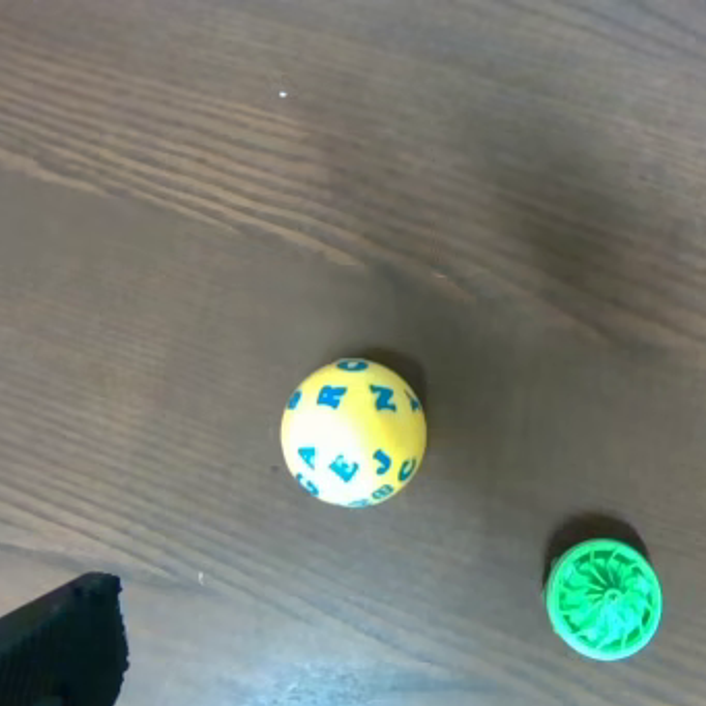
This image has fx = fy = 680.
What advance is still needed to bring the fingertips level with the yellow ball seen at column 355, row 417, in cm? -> Looks like 17.4 cm.
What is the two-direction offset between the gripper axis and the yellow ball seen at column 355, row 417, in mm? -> You'd move 33 mm left and 68 mm down.
